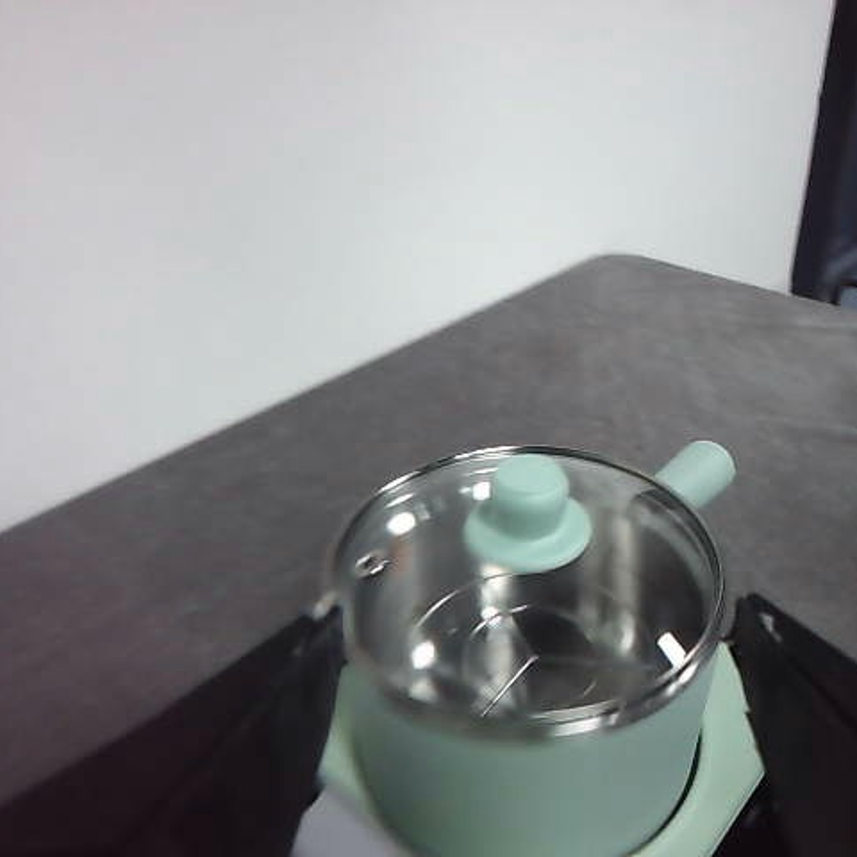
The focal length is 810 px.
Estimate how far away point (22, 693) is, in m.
0.45
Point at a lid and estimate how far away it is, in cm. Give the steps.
Position in the image: (488, 557)
Edges: (339, 596), (722, 584)
Span in the image = sqrt((722 - 339)**2 + (596 - 584)**2) = 383 px
True span ~ 14.9 cm
Depth = focal length * true span / span in the image = 810 * 14.9 / 383 = 31.5 cm
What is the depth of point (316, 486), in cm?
61.2
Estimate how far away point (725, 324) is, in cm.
85.4
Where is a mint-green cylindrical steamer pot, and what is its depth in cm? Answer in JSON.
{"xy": [477, 718], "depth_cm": 26.7}
